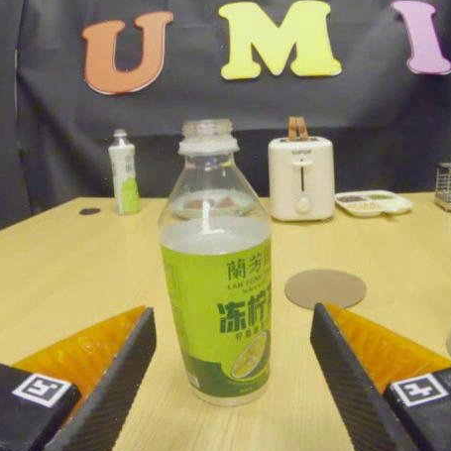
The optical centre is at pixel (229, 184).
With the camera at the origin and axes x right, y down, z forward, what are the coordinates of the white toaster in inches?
(5.1, -2.2, 21.9)

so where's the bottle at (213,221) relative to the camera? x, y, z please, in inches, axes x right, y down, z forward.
(-0.3, 0.8, 5.9)

